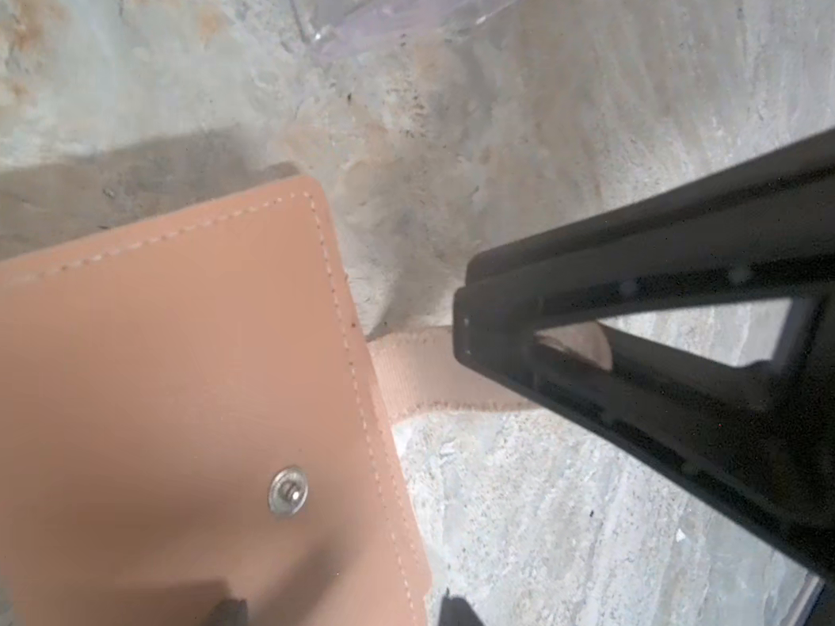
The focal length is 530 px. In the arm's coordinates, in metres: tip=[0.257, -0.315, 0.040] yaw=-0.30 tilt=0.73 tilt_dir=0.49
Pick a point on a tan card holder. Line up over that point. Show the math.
Tan card holder: at (133, 367)
Going straight down, the gripper lands at: (299, 588)
Offset right in the picture ≈ -0.033 m
Offset up in the picture ≈ 0.043 m
Picture right, in the arm's axes = (cos(yaw), sin(yaw)) = (cos(-0.30), sin(-0.30)) = (0.955, -0.296)
Picture up, in the arm's axes = (-sin(yaw), cos(yaw)) = (0.296, 0.955)
Move = offset right * picture right + offset up * picture up = -0.033 * (0.955, -0.296) + 0.043 * (0.296, 0.955) = (-0.019, 0.051) m
Goal = tip + move = (0.257, -0.315) + (-0.019, 0.051) = (0.238, -0.264) m
Distance to move = sqrt((-0.019)^2 + 0.051^2) = 0.054 m
Lined up already (within 0.02 m)? 0.054 >= 0.02, so no
